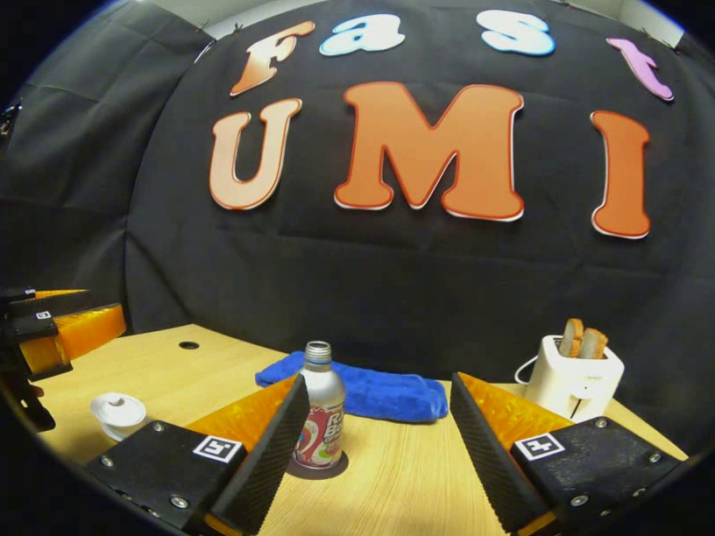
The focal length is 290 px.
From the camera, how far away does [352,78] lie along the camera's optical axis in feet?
1.67

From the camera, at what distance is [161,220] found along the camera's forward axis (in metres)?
0.72

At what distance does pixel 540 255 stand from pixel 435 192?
0.24 meters

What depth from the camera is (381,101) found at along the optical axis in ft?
1.60

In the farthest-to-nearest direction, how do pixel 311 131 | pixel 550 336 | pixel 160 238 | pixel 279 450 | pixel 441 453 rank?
pixel 160 238 > pixel 311 131 > pixel 550 336 > pixel 441 453 > pixel 279 450

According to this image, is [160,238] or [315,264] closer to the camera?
[315,264]

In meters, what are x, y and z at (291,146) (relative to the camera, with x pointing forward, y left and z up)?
(0.565, 0.154, 0.308)

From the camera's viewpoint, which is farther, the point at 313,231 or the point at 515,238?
the point at 313,231

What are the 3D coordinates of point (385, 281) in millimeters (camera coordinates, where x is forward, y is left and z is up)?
(535, -55, -30)

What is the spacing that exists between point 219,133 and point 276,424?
829 millimetres

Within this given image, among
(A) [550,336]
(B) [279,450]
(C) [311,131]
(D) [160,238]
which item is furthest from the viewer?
(D) [160,238]

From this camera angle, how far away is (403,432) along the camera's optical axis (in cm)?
36.7

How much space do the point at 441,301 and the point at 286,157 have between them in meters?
0.48

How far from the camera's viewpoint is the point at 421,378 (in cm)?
52.4

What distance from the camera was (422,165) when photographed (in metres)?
0.48

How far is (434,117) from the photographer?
1.516ft

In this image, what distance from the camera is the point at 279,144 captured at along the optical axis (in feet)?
1.89

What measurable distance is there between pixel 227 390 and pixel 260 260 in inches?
13.24

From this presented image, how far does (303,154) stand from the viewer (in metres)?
0.56

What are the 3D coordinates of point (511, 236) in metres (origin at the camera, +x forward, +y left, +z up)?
(0.446, -0.276, 0.062)

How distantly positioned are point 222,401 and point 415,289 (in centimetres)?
42.3

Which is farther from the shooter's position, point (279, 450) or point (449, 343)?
point (449, 343)

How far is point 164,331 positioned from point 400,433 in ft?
2.16
